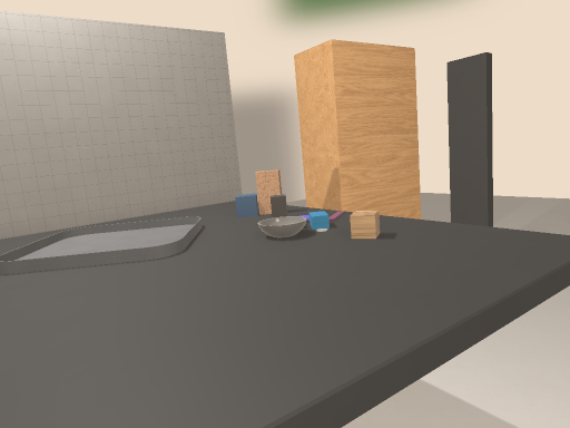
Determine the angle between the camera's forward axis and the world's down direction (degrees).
81
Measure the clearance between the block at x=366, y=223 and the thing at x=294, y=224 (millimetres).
89
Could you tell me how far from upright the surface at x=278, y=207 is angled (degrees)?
0
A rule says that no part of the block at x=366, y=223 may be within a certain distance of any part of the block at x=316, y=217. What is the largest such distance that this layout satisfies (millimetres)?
79
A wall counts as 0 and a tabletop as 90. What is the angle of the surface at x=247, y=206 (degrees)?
0
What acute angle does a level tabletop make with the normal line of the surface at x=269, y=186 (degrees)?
0
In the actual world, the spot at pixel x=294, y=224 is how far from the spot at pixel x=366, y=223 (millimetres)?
127
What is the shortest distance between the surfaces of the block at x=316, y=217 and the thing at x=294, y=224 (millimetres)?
17
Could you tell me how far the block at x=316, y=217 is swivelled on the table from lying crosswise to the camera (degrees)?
88
